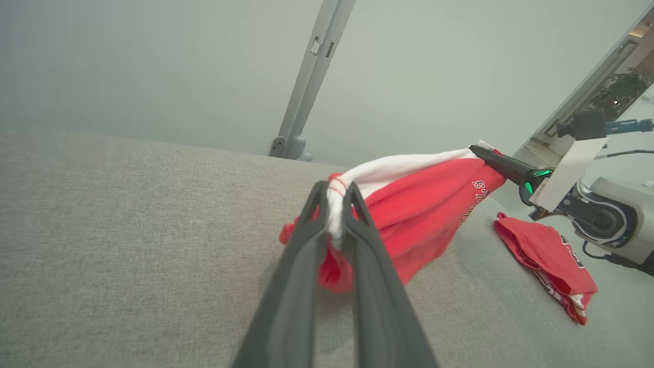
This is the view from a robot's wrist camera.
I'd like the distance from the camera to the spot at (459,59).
0.709 metres
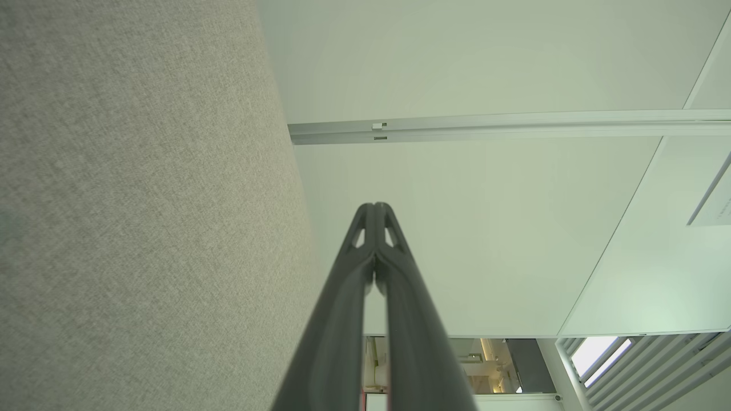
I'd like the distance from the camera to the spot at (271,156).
0.336 metres
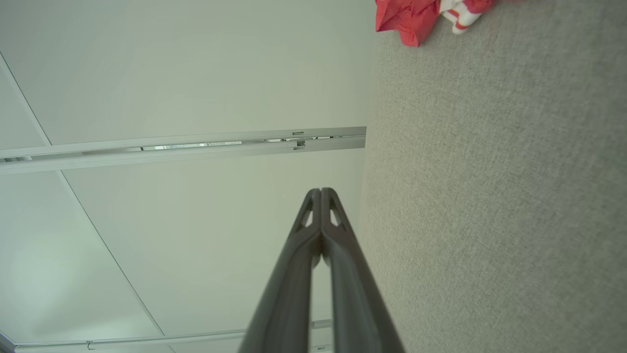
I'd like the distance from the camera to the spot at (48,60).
0.627 metres
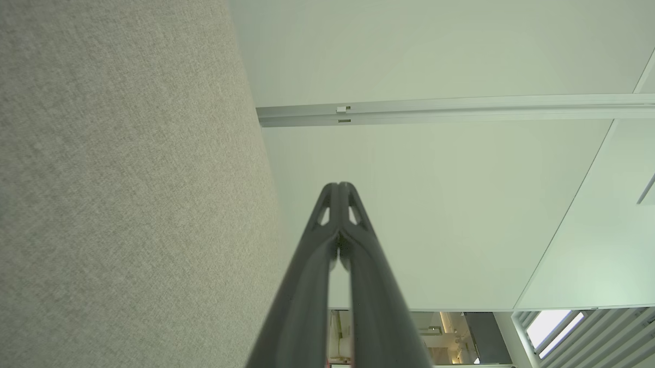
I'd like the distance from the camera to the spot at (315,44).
0.619 metres
